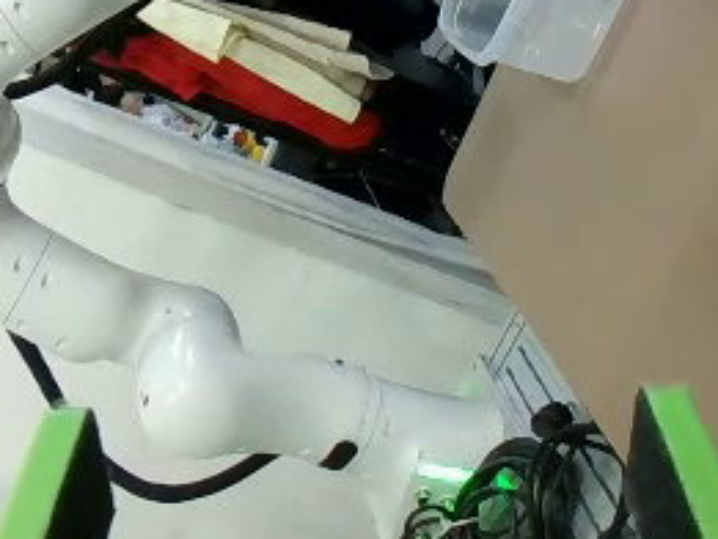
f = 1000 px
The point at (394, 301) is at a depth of two hundred fifteen centimetres.
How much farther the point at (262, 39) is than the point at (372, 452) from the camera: one hundred centimetres.
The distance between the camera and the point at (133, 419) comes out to two hundred fourteen centimetres.
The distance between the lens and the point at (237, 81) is two hundred sixteen centimetres.
